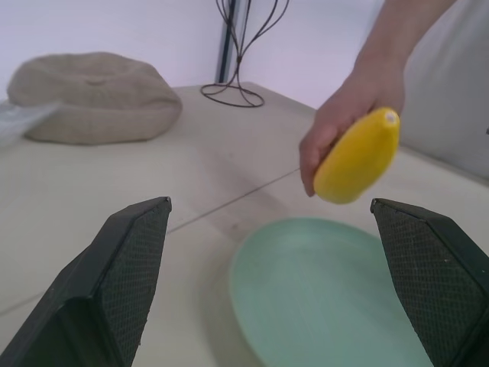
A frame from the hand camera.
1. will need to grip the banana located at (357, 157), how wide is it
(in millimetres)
My estimate is 39mm.
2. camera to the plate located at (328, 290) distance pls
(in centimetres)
Close to 26.4cm.
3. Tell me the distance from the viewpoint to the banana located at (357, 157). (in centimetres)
Estimated at 20.9cm.
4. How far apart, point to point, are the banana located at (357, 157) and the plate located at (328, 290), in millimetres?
About 125mm apart.
